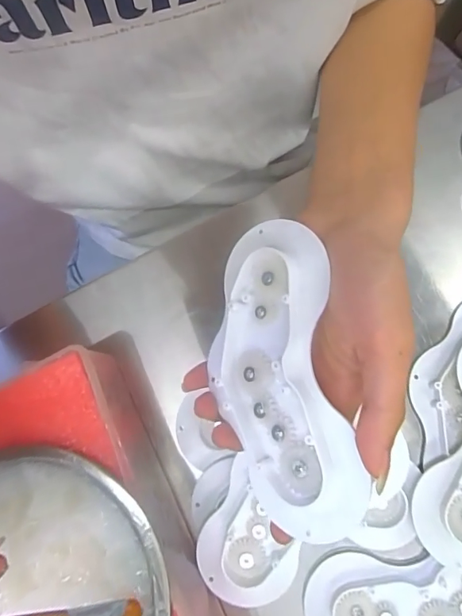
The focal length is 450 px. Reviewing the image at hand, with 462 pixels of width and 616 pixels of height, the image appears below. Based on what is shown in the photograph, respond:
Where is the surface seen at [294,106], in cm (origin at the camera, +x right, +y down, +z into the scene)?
(5.3, -17.0, 36.0)

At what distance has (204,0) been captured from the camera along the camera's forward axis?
9.51 inches

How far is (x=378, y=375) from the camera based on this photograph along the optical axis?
199 millimetres

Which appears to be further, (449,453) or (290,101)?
(290,101)

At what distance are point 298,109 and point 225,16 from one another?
117 mm

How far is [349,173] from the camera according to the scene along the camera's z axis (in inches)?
9.47

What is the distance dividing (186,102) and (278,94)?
74 millimetres

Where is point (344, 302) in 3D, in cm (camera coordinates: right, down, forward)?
(5.4, -0.3, 21.1)

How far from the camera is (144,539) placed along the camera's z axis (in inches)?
10.36

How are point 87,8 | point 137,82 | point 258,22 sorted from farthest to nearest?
1. point 137,82
2. point 258,22
3. point 87,8

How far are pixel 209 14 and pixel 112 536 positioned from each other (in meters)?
0.321

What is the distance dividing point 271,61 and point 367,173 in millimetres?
141

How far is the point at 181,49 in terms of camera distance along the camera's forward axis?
285 mm

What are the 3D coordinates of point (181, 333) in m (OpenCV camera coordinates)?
(-0.067, 0.031, 0.609)

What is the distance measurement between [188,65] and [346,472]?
27.6 centimetres

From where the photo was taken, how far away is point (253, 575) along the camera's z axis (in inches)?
11.51

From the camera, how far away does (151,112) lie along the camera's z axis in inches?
13.42

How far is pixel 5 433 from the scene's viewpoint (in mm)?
282

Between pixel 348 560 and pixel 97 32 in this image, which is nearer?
pixel 97 32

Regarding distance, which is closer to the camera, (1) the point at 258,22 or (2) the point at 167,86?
(1) the point at 258,22

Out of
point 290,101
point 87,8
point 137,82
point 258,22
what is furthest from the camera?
point 290,101

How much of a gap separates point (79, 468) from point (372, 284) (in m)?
0.198

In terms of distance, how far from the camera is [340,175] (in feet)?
0.797
